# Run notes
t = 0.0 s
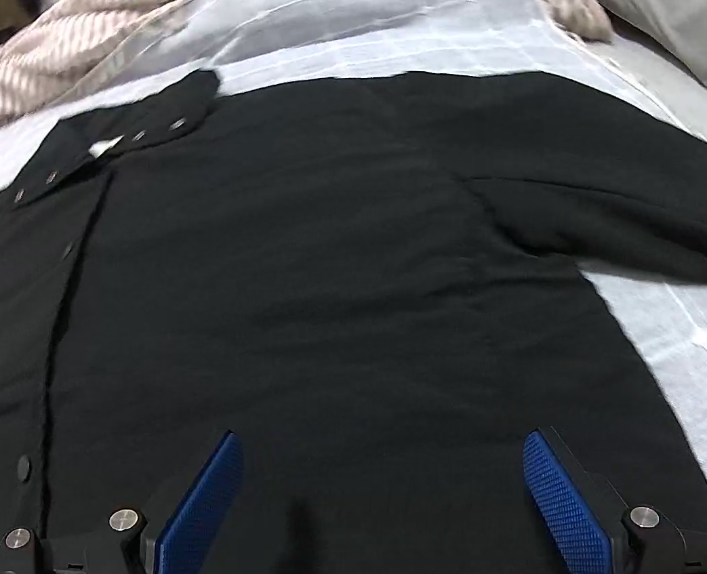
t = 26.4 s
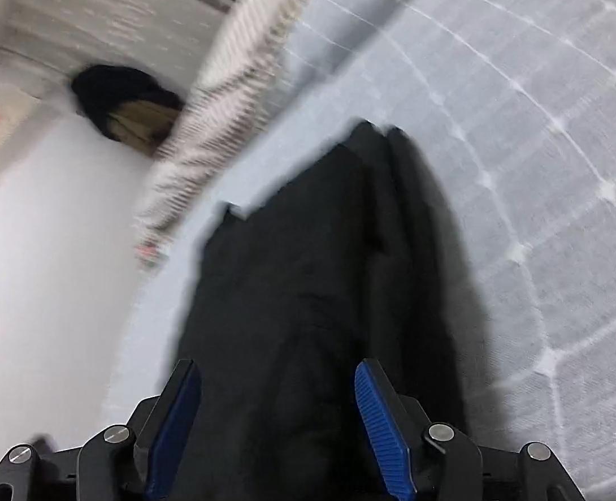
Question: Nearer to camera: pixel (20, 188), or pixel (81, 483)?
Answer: Of pixel (20, 188) and pixel (81, 483), the camera is closer to pixel (81, 483).

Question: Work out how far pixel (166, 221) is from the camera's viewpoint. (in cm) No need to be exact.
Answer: The camera's distance to pixel (166, 221) comes out to 120 cm.

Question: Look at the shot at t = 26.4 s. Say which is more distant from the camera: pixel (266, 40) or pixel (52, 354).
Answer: For pixel (266, 40) versus pixel (52, 354), the deeper object is pixel (52, 354).

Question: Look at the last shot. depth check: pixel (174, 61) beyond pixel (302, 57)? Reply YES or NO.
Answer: YES.

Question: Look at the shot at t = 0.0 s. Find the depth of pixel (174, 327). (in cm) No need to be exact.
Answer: In camera coordinates, pixel (174, 327) has a depth of 20 cm.

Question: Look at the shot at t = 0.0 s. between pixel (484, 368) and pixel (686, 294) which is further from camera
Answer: Out of pixel (484, 368) and pixel (686, 294), the one further from the camera is pixel (686, 294).

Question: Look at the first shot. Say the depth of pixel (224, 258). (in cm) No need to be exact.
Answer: Seen from the camera, pixel (224, 258) lies at a depth of 23 cm.

